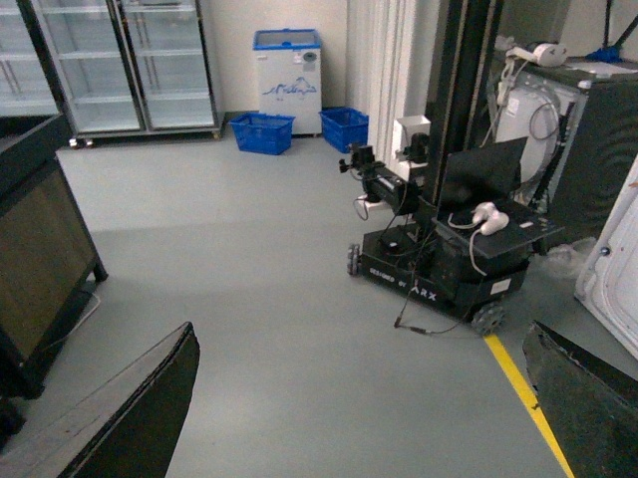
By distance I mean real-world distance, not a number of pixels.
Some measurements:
From the point at <603, 462> to the point at <556, 354> it is 2 cm.
The point at <581, 393> appears at a camera distance of 8 cm.
The camera sees the point at <155, 457> at a depth of 8 cm.
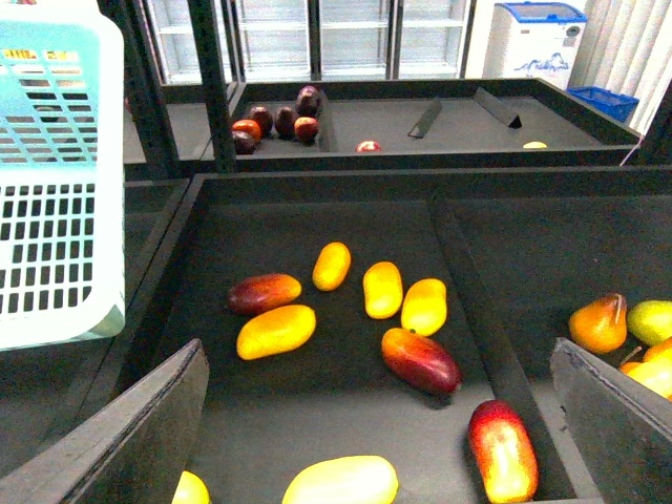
From the point at <61, 223> to the point at <400, 364> it is 46 cm.
The point at <400, 364> appears at a camera distance of 56 cm.
The camera sees the point at <342, 461> at a depth of 45 cm.
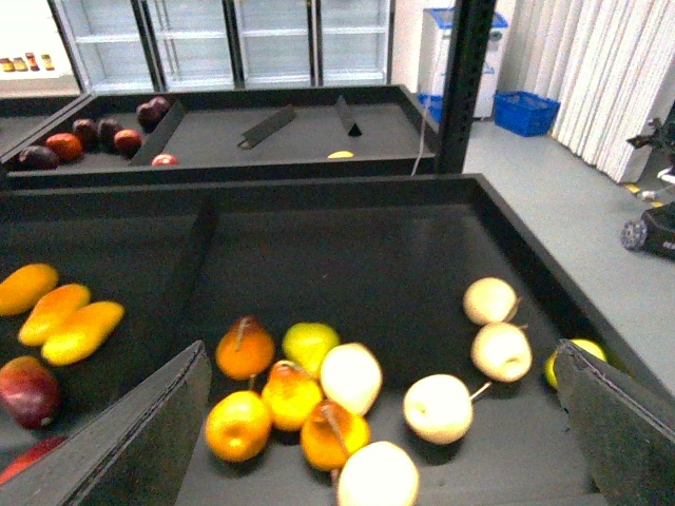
From the point at <248, 482> to the point at <80, 291> it is 47 cm.
The point at <250, 344> appears at a camera distance of 57 cm.
The camera sees the point at <340, 348> at a depth of 56 cm.
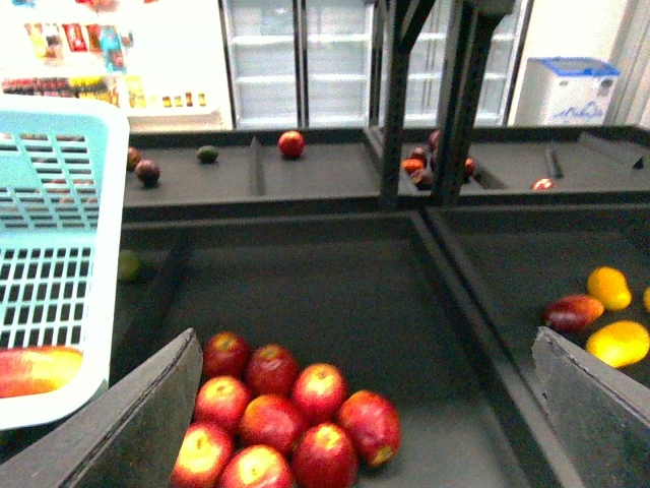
From the point at <85, 190> to the point at <99, 336> it is 19 cm.
The point at <111, 394> appears at a camera distance of 7 cm.
The camera sees the point at <95, 353> at a depth of 33 cm.
